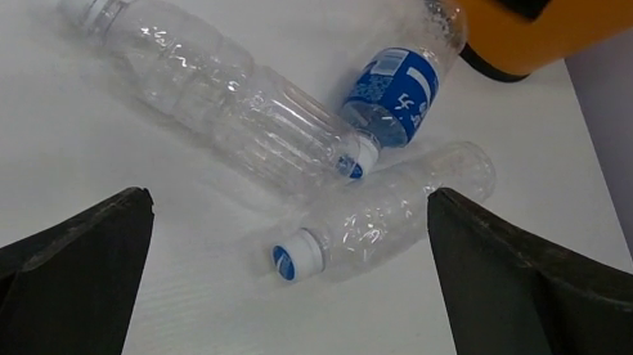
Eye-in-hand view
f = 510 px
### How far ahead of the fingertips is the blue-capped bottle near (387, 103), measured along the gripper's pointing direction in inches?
7.2 inches

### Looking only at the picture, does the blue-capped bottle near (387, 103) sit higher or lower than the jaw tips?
Higher

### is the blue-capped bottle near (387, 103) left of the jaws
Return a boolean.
False

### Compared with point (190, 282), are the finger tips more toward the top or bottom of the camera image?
Top

